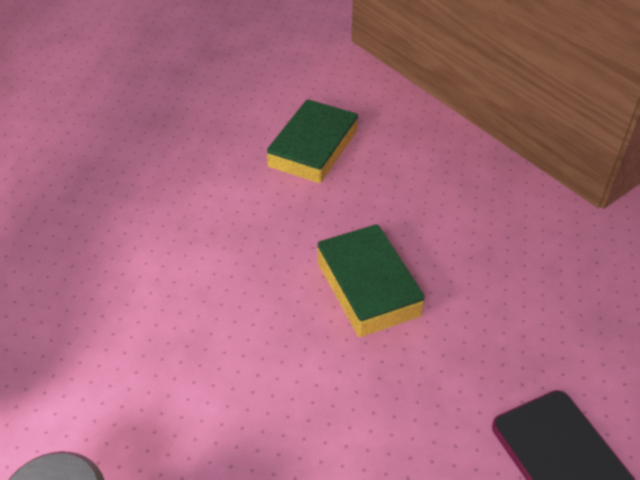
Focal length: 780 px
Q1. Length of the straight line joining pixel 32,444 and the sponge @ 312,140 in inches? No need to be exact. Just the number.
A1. 17

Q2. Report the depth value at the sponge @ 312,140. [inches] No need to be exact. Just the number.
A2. 34

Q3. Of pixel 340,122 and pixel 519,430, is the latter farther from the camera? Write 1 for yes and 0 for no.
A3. 0

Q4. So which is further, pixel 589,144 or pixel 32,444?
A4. pixel 589,144

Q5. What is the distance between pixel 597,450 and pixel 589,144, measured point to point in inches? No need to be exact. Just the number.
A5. 13

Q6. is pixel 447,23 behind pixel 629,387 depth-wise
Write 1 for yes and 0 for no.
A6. 1

